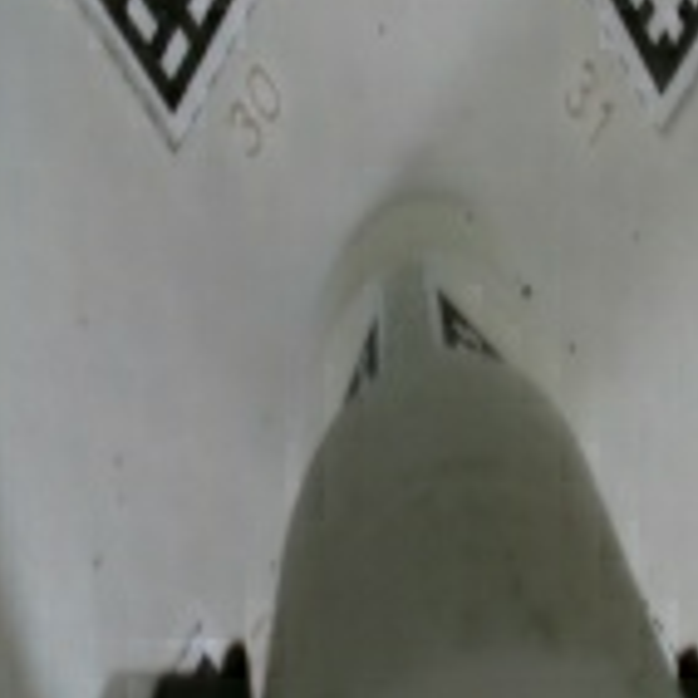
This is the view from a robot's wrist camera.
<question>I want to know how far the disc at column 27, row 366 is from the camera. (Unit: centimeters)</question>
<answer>14.9 cm</answer>
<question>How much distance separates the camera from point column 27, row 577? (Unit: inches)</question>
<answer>6.1 in</answer>
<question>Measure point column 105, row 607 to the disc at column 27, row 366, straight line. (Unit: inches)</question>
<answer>1.2 in</answer>
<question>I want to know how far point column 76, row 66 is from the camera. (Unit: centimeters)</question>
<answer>14.0 cm</answer>
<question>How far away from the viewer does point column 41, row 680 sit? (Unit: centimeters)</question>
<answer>15.8 cm</answer>
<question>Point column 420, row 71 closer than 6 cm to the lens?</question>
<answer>no</answer>
